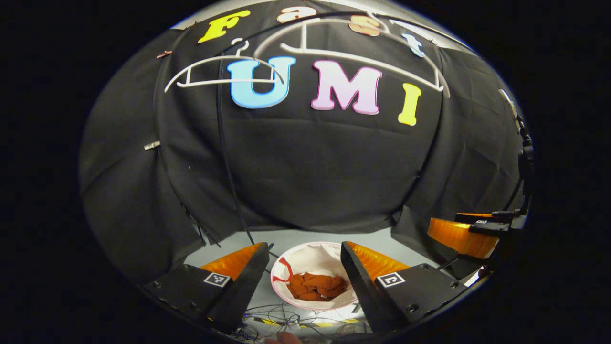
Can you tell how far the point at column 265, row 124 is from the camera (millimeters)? 663 mm
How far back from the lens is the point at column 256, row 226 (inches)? 40.5 in
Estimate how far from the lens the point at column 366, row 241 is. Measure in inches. 40.1 in
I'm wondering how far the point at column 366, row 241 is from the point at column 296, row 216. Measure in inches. 24.1 in
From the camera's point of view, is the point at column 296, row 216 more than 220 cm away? No
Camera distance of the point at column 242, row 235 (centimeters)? 109.3 cm
